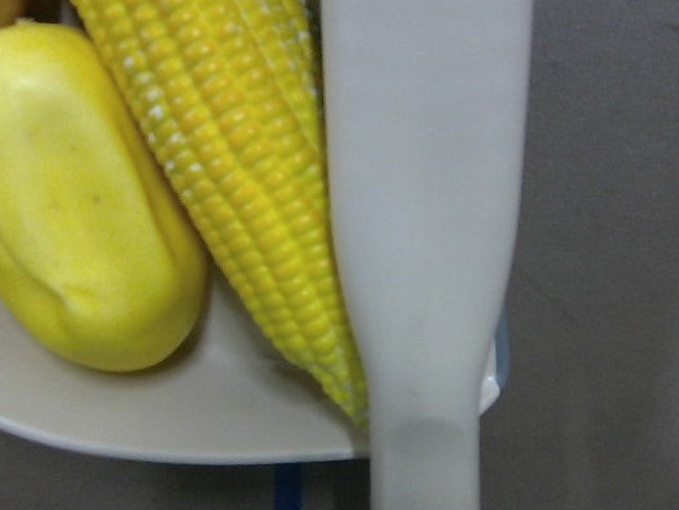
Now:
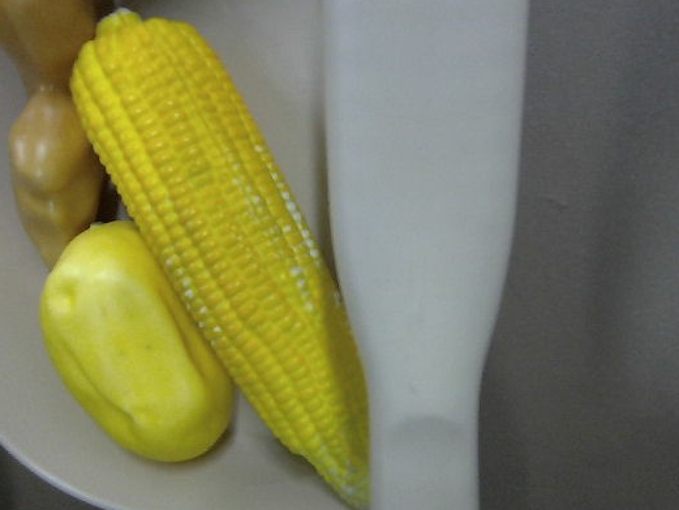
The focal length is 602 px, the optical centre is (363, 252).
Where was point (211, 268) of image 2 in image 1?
[193, 70]
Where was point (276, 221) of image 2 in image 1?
[291, 19]
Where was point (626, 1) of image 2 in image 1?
out of view
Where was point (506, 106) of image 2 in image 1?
moved
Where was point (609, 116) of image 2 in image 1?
out of view
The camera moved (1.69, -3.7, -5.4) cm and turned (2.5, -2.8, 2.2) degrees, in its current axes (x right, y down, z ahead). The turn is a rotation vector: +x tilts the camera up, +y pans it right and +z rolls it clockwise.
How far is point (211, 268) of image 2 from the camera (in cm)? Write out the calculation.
Match in image 1: (193, 70)
Lens distortion: small
Without the rotation = (193, 70) rotated by (-2.5, 2.8, -2.2) degrees = (220, 106)
Shift in y = 106 - 268 = -162 px
Pixels from centre = 106 - 252 = -146 px
Depth = (focal length × move down - pixels from centre × move ahead) / shift = (602 × (-3.7) - (-146) × (-5.4)) / (-162) = (-2227.4 - 788.4) / (-162) = -3015.8 / (-162) = 18.6 cm
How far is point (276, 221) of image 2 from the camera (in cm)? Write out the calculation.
Match in image 1: (291, 19)
Lens distortion: small
Without the rotation = (291, 19) rotated by (-2.5, 2.8, -2.2) degrees = (313, 52)
Shift in y = 52 - 221 = -169 px
Pixels from centre = 52 - 252 = -200 px
Depth = (focal length × move down - pixels from centre × move ahead) / shift = (602 × (-3.7) - (-200) × (-5.4)) / (-169) = (-2227.4 - 1080) / (-169) = -3307.4 / (-169) = 19.6 cm
